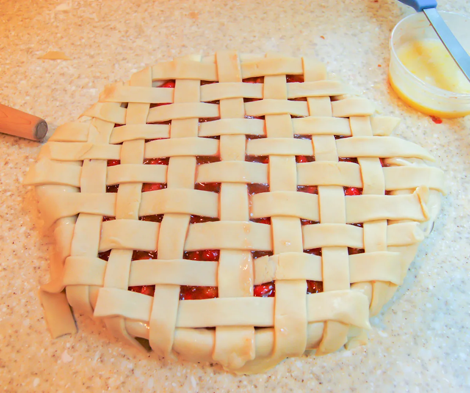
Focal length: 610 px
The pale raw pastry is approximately 11.0 inches in width.
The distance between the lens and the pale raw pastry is 16.6 inches.
